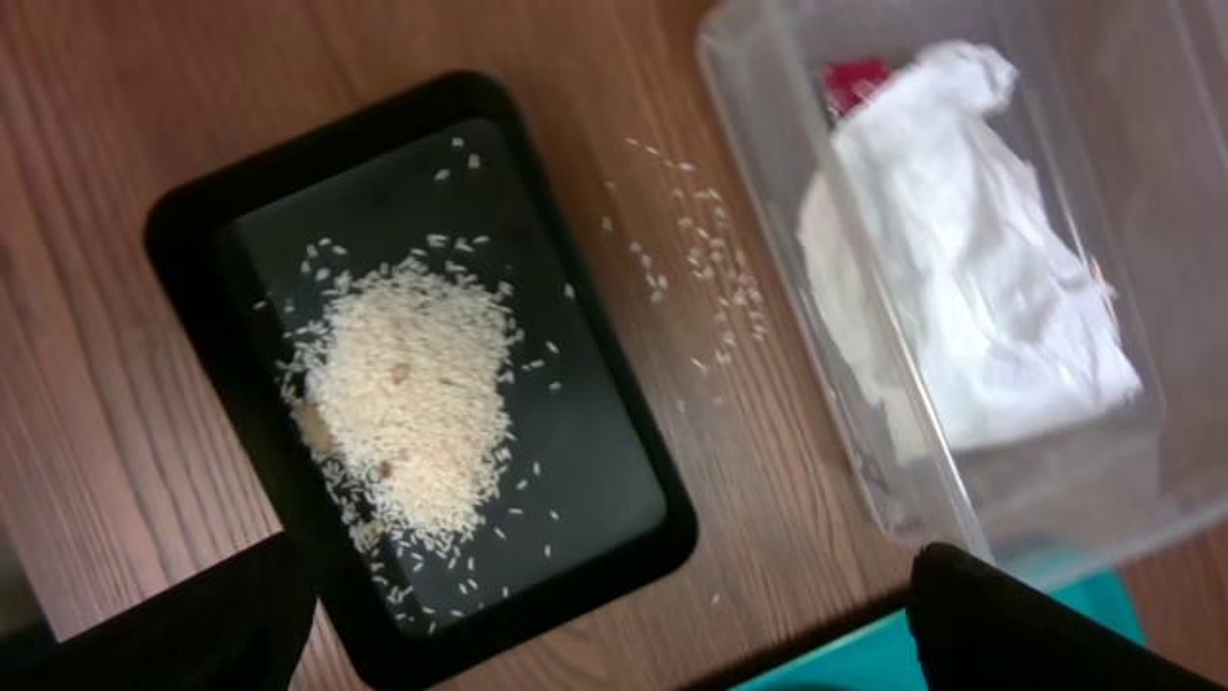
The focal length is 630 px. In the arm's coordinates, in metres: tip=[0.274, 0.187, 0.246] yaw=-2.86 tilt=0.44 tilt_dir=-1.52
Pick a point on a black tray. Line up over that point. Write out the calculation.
Black tray: at (342, 185)
Where the gripper would land: (564, 396)
Error right in the image ≈ -0.118 m
Error up in the image ≈ 0.112 m
Image right, in the arm's axes = (cos(yaw), sin(yaw)) = (cos(-2.86), sin(-2.86)) = (-0.961, -0.278)
Image up, in the arm's axes = (-sin(yaw), cos(yaw)) = (0.278, -0.961)
Move = error right · image right + error up · image up = -0.118 · (-0.961, -0.278) + 0.112 · (0.278, -0.961) = (0.145, -0.075) m
Goal = tip + move = (0.274, 0.187) + (0.145, -0.075) = (0.419, 0.112) m
Length of the move = √(0.145² + (-0.075)²) = 0.163 m
Lined up before moving (within 0.02 m)? 0.163 ≥ 0.02, so no
